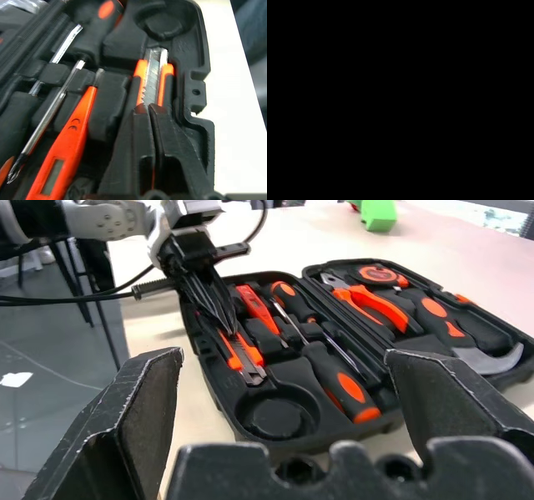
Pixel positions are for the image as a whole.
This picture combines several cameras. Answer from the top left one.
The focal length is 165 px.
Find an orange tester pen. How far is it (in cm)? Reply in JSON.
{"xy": [66, 156], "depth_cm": 8.2}
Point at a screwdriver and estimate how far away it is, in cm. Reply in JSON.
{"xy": [54, 112], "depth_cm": 10.2}
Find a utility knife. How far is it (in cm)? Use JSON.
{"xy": [152, 79], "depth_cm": 11.8}
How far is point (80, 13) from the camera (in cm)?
16.8
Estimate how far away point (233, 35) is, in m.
0.171
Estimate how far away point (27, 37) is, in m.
0.134
